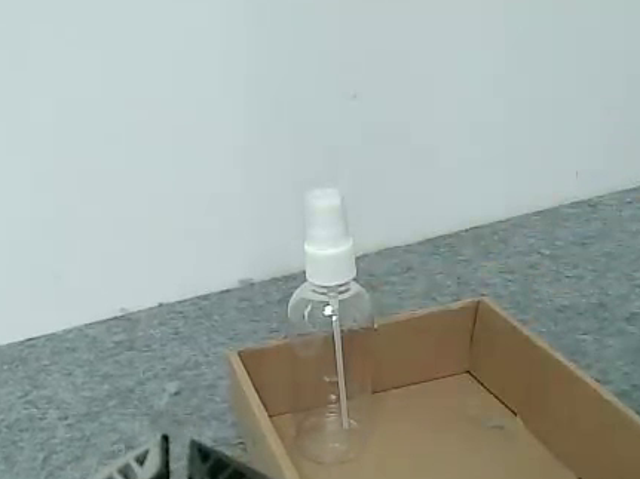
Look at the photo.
Wider than 0.02 metres? I mean the bottle seen at (330, 313).
[A] Yes
[B] No
[A] Yes
the depth at the bottle seen at (330, 313)?
[A] 0.07 metres
[B] 0.03 metres
[C] 0.32 metres
[D] 0.15 metres
[C] 0.32 metres
